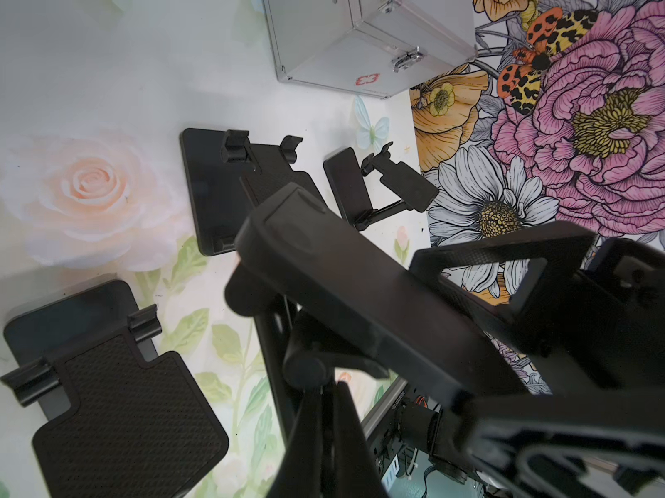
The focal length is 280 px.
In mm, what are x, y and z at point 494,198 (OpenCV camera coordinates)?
(355, -104, 614)

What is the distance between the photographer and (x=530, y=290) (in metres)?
0.139

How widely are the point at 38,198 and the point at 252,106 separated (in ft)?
0.686

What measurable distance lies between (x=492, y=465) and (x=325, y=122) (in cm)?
40.6

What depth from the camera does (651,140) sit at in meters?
0.447

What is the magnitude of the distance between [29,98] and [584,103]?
726mm

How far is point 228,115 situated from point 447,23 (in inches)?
10.74

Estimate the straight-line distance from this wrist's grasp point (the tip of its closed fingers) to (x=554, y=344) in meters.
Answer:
0.116

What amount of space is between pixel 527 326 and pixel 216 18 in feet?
1.238

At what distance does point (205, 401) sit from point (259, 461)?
0.198m

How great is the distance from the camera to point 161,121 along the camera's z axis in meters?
0.252

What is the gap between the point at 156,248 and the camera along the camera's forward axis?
0.813ft

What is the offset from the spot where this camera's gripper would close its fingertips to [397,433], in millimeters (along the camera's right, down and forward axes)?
(111, 244, 386)

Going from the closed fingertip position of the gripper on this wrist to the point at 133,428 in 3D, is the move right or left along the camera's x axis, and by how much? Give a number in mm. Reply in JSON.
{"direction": "left", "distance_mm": 107}

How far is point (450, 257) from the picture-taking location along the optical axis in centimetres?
13.6

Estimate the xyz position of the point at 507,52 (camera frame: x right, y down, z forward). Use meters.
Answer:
(0.333, -0.351, 0.525)

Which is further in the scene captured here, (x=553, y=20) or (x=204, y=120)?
(x=553, y=20)

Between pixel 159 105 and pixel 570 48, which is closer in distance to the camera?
pixel 159 105

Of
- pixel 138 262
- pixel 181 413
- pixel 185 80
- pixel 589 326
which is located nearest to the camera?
pixel 589 326

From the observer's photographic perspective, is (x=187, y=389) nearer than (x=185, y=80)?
Yes

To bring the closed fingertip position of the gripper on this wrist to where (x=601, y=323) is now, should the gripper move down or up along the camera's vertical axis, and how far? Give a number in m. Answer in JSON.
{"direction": "up", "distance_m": 0.019}

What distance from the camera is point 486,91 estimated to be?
56.4 centimetres

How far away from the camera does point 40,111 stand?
7.71 inches

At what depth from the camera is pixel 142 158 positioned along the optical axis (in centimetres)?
24.1

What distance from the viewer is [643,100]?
1.441 ft

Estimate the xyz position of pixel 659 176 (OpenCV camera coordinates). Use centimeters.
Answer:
(52.9, -11.0, 45.3)

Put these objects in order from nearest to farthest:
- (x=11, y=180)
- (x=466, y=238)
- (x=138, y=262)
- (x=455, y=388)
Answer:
(x=455, y=388), (x=11, y=180), (x=138, y=262), (x=466, y=238)
